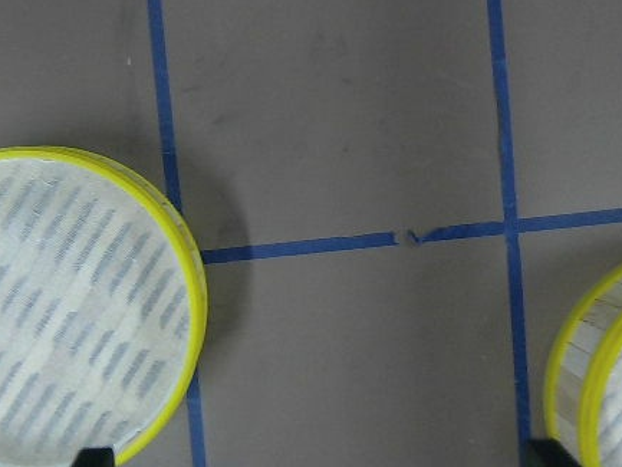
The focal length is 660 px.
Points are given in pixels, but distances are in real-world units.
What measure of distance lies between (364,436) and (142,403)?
0.16 meters

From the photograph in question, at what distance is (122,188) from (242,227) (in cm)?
9.9

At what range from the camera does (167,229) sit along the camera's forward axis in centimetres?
40.9

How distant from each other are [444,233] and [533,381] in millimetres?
128

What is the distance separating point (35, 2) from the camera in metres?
0.45

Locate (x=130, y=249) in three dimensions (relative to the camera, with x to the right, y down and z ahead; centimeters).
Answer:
(-12.3, 1.1, 44.6)

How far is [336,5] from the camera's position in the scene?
18.22 inches

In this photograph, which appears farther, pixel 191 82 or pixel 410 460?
pixel 410 460

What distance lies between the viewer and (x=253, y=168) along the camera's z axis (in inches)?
18.49

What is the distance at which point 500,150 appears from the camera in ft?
1.58

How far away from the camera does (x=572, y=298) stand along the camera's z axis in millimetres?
496

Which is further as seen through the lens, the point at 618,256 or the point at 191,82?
the point at 618,256

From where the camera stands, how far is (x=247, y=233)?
1.554 feet

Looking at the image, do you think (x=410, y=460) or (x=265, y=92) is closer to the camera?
(x=265, y=92)

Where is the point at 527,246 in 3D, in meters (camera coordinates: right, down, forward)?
(0.156, 0.009, 0.489)

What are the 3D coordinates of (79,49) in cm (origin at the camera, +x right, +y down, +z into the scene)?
(-16.2, -12.9, 45.3)

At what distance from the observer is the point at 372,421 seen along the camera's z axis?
494 millimetres

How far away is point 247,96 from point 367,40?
0.304 feet

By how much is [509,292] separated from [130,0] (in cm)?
34.1

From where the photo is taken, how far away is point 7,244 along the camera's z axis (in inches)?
17.26

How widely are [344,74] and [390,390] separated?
230 mm
